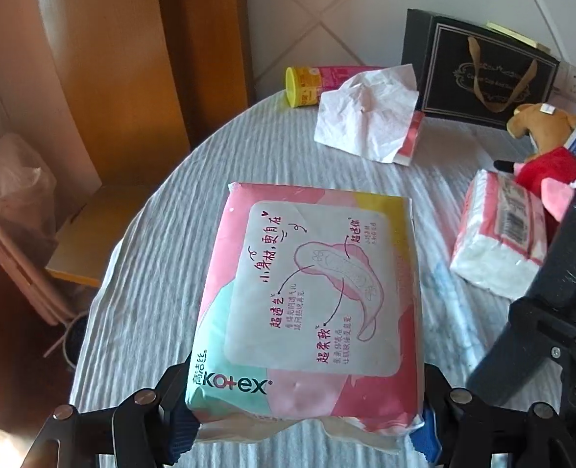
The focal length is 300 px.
Q: Which of the spot at pixel (411,89) and the spot at pixel (428,446) is at the front, depth-wise?
A: spot at pixel (428,446)
Q: Which of the spot at pixel (417,423) and the spot at pixel (495,143) is at the front, depth-wise?
A: spot at pixel (417,423)
Q: Which of the spot at pixel (424,238) and the spot at pixel (486,60) is at the front, depth-wise?
A: spot at pixel (424,238)
